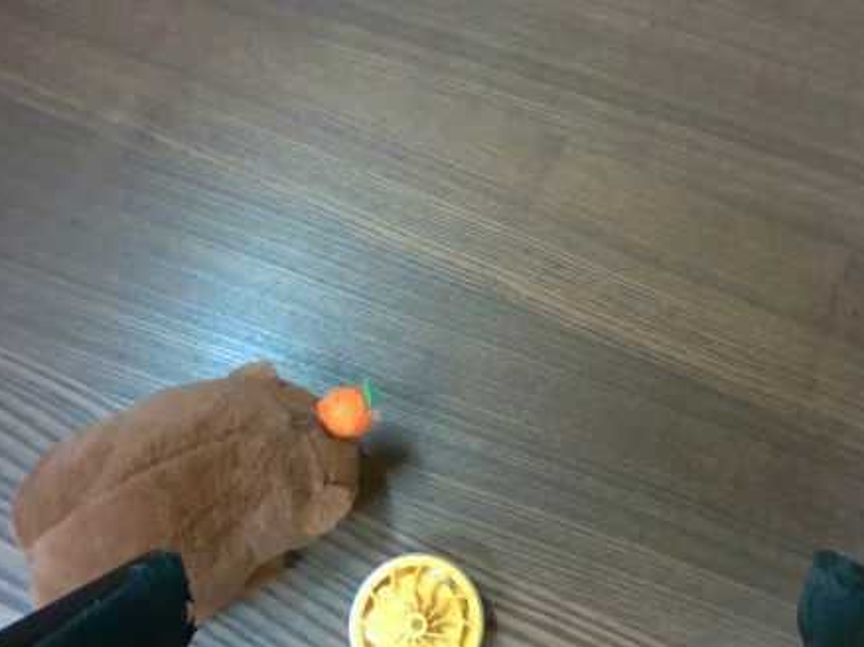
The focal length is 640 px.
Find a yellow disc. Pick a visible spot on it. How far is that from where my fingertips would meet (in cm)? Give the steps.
Where the fingertips would meet: at (491, 583), depth ≈ 9.5 cm
Yellow disc: at (415, 622), depth ≈ 24.4 cm
Ahead = object depth - fingertip depth = 24.4 - 9.5 = 14.9 cm
Right of the fingertips ≈ -3.1 cm
Down from the fingertips ≈ 6.8 cm
Straight-line distance = sqrt(ahead^2 + right^2 + down^2) = sqrt(14.9^2 + (-3.1)^2 + 6.8^2) = 16.7 cm
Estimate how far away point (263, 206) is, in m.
0.324
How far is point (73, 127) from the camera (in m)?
0.332
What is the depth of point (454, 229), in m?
0.327
